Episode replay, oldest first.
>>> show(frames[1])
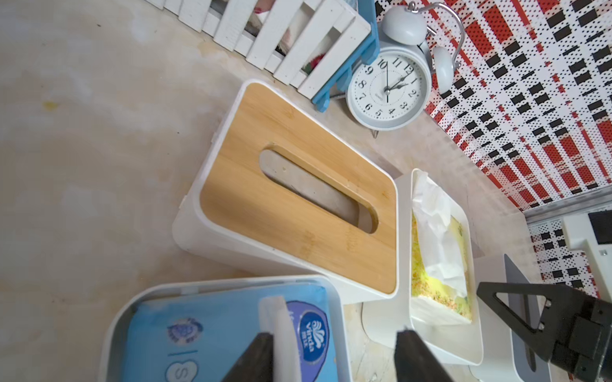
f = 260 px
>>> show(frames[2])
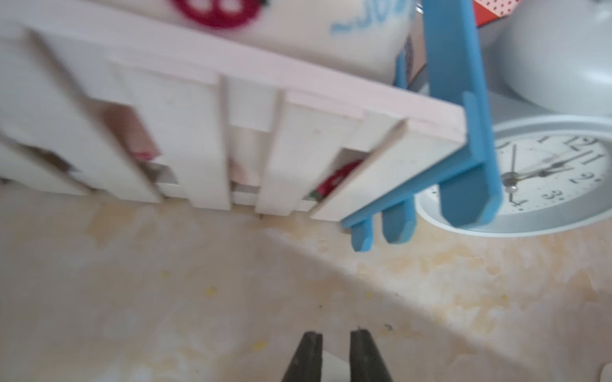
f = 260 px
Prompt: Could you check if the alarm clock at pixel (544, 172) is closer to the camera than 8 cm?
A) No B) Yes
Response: A) No

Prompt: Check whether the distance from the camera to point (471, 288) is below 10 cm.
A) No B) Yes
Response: A) No

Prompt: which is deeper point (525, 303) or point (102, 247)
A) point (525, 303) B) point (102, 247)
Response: A) point (525, 303)

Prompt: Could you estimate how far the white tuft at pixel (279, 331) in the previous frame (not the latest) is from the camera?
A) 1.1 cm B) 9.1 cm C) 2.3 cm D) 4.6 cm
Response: B) 9.1 cm

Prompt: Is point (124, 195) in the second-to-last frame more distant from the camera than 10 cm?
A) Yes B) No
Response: A) Yes

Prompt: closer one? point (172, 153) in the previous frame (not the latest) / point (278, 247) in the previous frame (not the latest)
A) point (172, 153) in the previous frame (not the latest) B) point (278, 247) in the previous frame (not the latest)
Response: B) point (278, 247) in the previous frame (not the latest)

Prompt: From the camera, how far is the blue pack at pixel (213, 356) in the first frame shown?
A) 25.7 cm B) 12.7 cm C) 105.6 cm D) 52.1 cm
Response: B) 12.7 cm

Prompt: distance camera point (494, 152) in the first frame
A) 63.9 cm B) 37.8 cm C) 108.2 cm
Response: A) 63.9 cm

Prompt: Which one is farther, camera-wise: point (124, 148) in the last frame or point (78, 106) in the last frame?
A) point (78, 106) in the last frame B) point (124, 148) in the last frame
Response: B) point (124, 148) in the last frame

